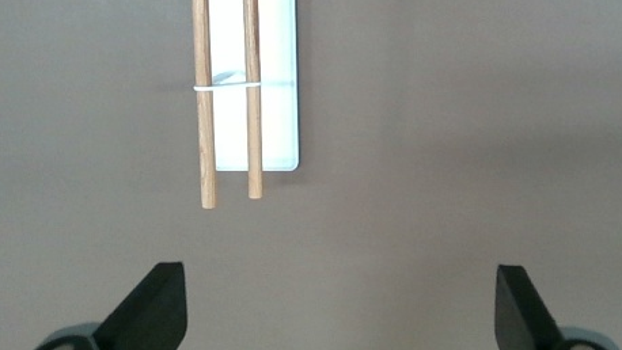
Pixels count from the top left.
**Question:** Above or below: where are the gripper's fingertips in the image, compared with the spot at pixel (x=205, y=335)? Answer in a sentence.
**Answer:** In the image, the gripper's fingertips are above the spot at pixel (x=205, y=335).

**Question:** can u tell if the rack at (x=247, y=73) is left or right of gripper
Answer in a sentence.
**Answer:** To reach the rack at (x=247, y=73), the hand has to go left.

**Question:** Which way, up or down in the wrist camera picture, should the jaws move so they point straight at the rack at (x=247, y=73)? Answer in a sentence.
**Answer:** To point straight at the rack at (x=247, y=73), the robot's hand shifts in its camera picture up.

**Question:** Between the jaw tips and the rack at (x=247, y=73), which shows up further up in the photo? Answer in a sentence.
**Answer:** In the photo, the rack at (x=247, y=73) appears further up.

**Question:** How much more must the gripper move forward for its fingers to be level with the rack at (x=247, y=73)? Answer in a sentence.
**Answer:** The rack at (x=247, y=73) lies ahead of the gripper tips, along the gripper axis, by 38.0 centimetres.

